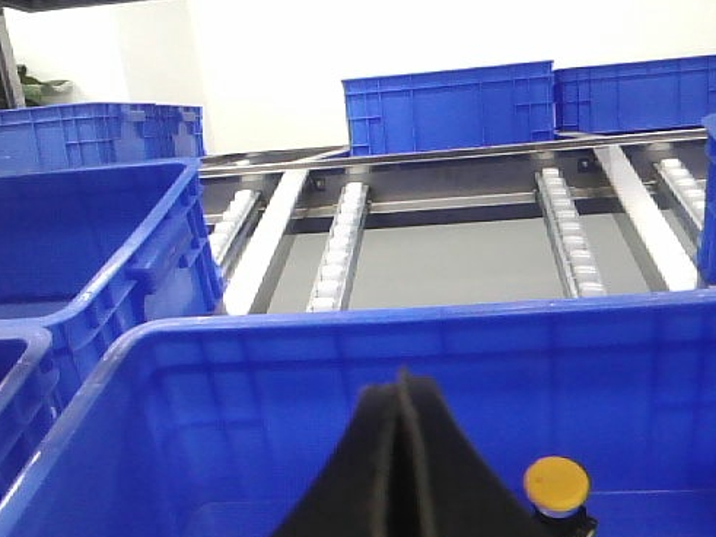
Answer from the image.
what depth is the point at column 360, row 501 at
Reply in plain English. 8.0 cm, roughly.
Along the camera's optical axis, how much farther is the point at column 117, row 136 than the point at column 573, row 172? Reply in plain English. Around 55.5 cm deeper.
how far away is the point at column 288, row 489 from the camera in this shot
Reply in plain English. The point at column 288, row 489 sits about 54.5 cm away.
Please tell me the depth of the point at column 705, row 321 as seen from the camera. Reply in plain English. Somewhere near 44.4 cm.
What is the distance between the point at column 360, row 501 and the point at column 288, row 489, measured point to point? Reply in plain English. About 48.7 cm, straight-line.
